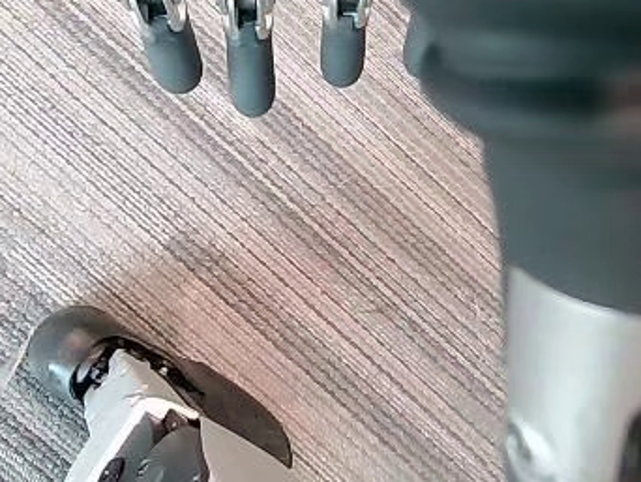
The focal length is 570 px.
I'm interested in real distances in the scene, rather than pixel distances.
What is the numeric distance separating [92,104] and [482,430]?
41.0 cm

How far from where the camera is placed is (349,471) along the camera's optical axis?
1.470 ft

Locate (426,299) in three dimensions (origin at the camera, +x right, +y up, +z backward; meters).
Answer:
(0.087, -0.047, -0.483)

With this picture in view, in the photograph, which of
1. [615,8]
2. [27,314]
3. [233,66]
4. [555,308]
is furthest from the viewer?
[27,314]

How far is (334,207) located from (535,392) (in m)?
0.399

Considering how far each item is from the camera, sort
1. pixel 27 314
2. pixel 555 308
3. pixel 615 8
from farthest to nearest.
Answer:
pixel 27 314 > pixel 555 308 > pixel 615 8

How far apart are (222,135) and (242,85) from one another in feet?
0.979

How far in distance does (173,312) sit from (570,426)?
15.17 inches

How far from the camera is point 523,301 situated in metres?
0.068

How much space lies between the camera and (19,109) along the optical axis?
41.9cm

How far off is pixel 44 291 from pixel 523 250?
1.381ft

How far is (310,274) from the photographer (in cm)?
45.7

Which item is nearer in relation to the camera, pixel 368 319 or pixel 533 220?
pixel 533 220

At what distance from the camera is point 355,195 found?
1.562 ft

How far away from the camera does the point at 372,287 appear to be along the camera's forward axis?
1.542 ft

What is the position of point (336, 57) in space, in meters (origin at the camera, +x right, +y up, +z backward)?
(0.005, 0.056, -0.166)

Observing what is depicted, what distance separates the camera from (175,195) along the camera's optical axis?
43.9 cm

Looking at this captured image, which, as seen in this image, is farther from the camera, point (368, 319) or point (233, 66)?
point (368, 319)

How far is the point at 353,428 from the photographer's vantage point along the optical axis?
452 millimetres

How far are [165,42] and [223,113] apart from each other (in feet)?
1.026

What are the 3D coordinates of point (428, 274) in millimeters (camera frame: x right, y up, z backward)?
(90, -27, -486)

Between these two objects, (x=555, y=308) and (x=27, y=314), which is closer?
(x=555, y=308)

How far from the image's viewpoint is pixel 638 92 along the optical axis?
4.8 centimetres
